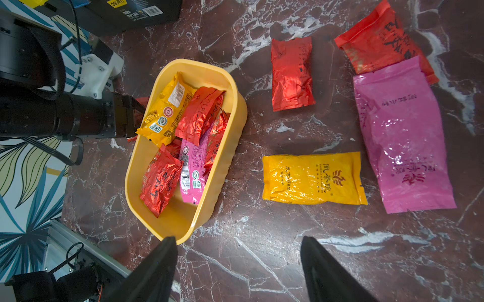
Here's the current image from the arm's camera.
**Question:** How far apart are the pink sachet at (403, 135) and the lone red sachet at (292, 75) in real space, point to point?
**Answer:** roughly 13.0 centimetres

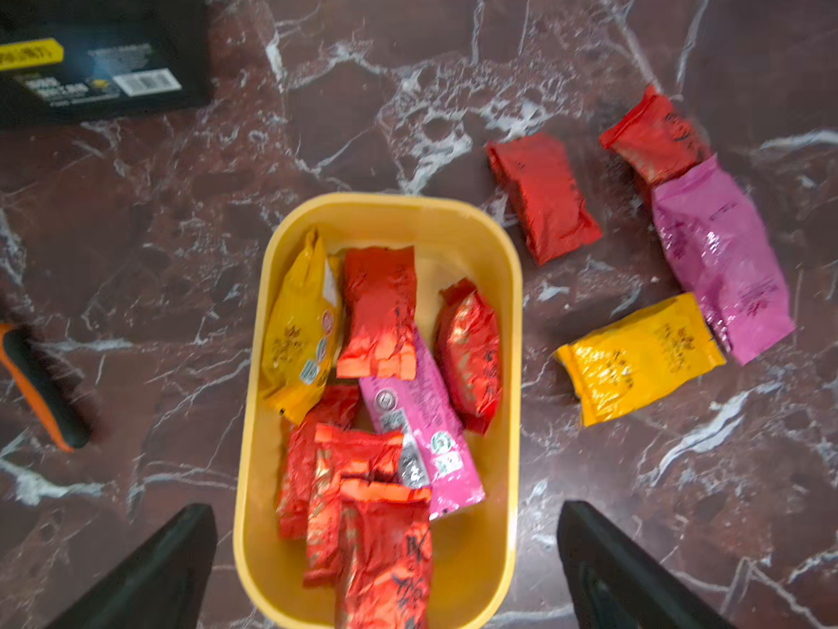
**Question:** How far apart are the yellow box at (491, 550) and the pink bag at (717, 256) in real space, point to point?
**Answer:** roughly 24.7 centimetres

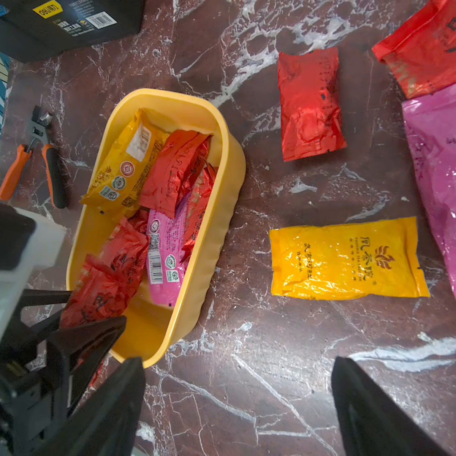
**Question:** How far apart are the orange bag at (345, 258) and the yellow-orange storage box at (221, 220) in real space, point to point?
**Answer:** roughly 11.4 centimetres

